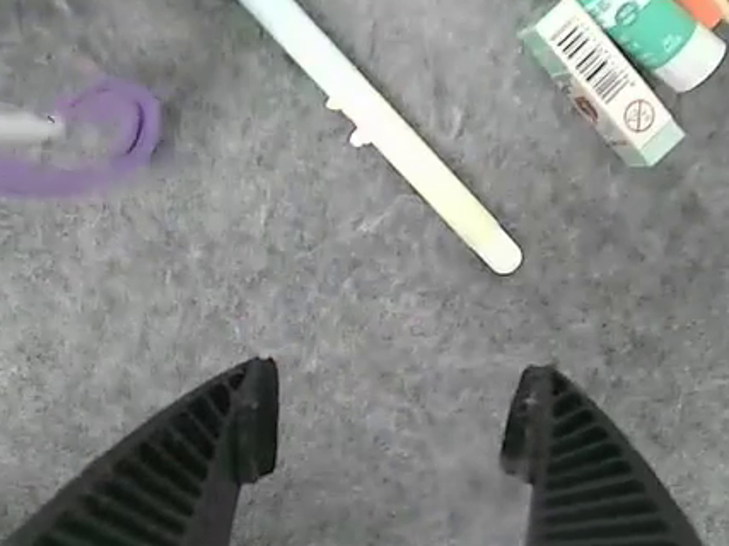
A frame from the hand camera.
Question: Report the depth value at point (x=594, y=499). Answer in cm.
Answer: 9.6 cm

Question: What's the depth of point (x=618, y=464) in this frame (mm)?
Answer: 102 mm

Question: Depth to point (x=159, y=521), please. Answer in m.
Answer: 0.094 m

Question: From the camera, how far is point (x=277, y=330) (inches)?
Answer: 10.1 in

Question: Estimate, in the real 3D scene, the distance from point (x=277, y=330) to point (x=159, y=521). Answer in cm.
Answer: 16.2 cm

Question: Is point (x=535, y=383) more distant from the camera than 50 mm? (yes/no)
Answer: Yes

